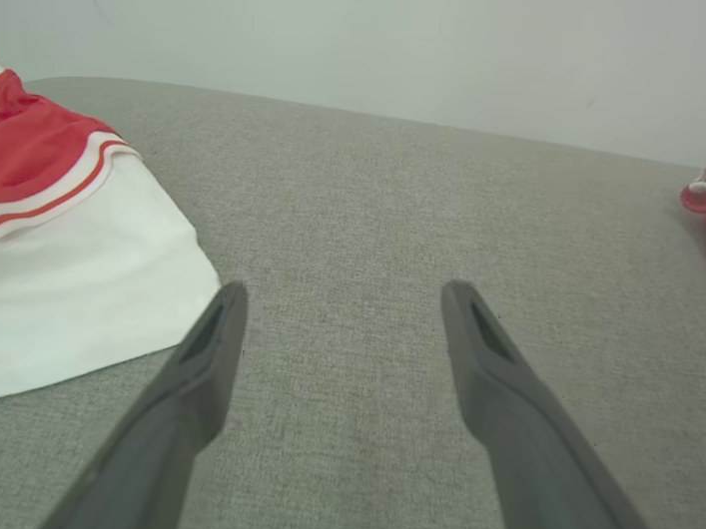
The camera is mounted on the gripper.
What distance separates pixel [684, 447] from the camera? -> 19.4 cm
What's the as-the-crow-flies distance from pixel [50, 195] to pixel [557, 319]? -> 26.1 cm
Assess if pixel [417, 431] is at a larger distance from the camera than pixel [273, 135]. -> no
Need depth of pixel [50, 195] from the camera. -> 24.0 cm
